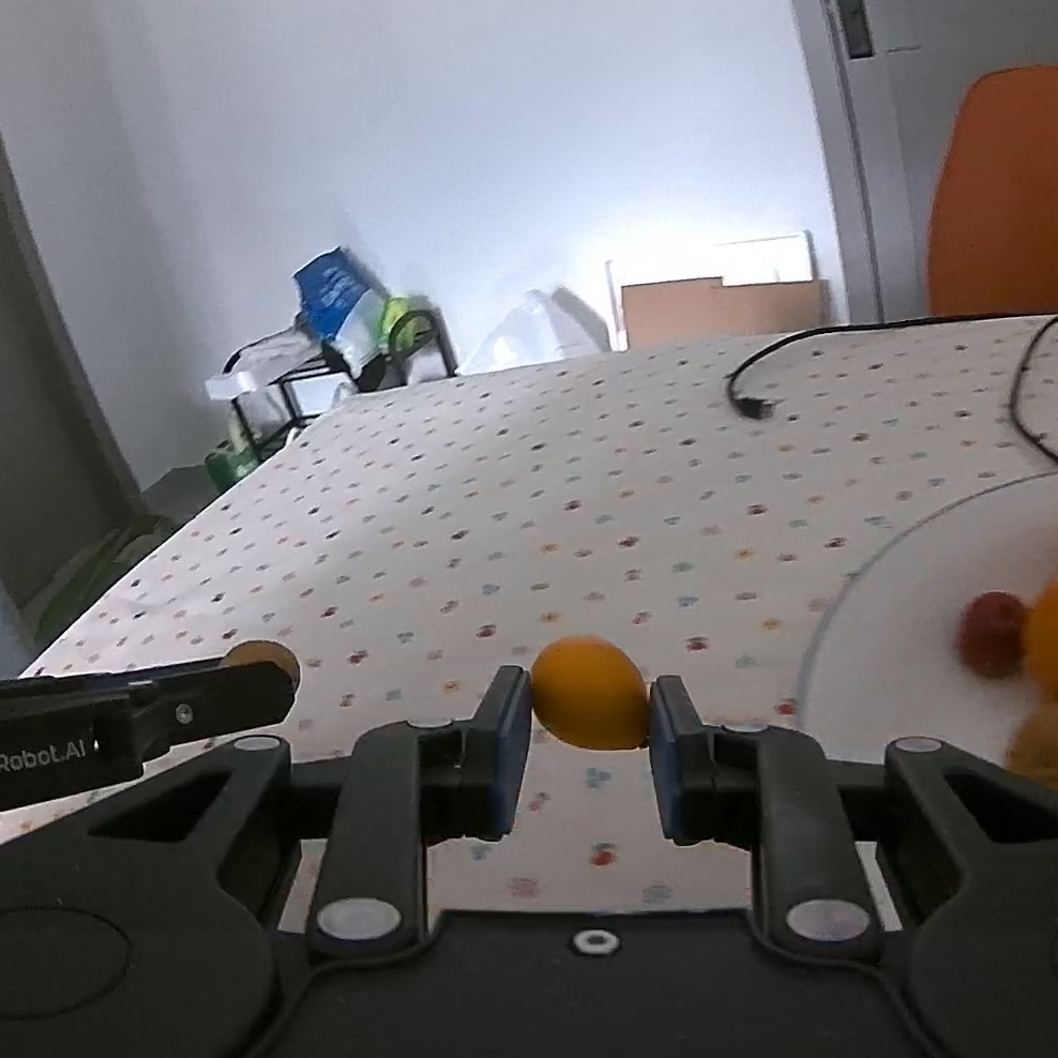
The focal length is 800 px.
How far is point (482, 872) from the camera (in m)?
0.209
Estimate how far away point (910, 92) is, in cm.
133.2
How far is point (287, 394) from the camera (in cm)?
219.5
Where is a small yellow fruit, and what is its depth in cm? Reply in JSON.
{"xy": [587, 692], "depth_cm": 12.9}
